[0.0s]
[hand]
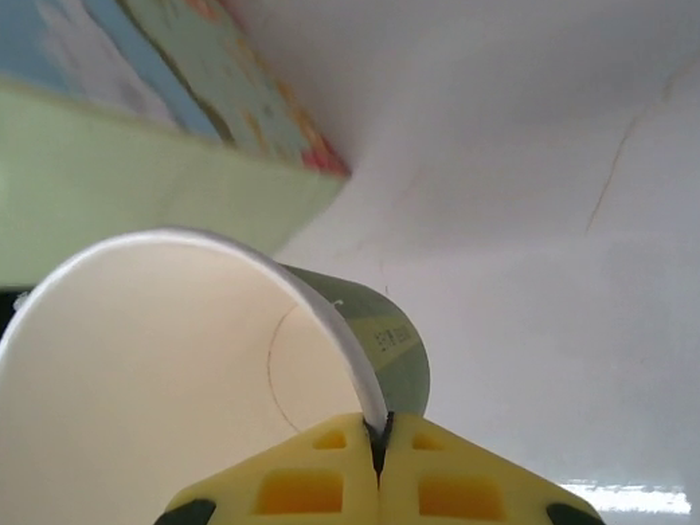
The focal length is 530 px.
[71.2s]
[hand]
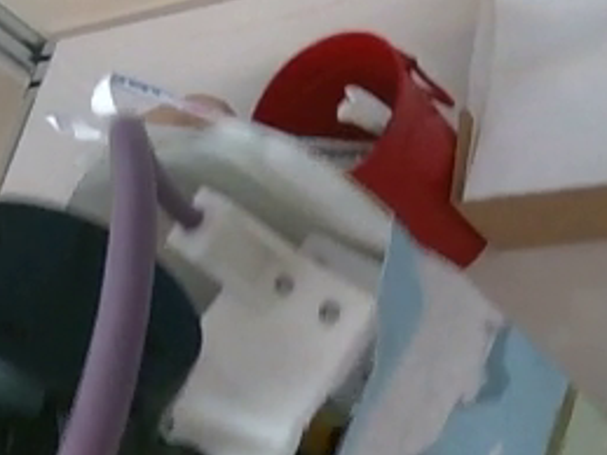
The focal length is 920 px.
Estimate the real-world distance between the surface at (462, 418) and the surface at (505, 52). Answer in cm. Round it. 32
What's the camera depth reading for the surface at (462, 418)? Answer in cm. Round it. 24
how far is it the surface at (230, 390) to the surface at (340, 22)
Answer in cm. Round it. 46
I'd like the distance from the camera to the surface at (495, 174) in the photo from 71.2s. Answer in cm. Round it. 47
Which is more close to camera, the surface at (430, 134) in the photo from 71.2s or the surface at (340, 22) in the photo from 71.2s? surface at (430, 134) in the photo from 71.2s
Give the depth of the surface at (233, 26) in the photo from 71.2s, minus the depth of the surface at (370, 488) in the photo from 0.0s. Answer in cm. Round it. 69
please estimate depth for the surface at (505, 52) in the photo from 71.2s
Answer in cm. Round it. 51
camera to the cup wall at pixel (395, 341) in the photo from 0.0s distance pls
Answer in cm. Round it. 12
